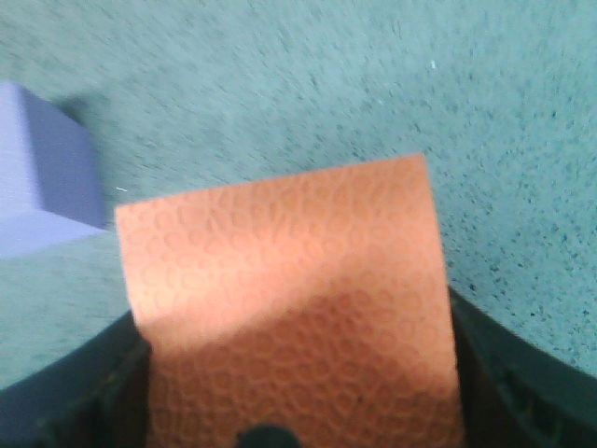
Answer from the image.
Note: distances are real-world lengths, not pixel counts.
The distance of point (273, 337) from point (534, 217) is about 19 centimetres.
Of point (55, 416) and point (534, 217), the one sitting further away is point (534, 217).
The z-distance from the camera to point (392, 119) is 24 centimetres.
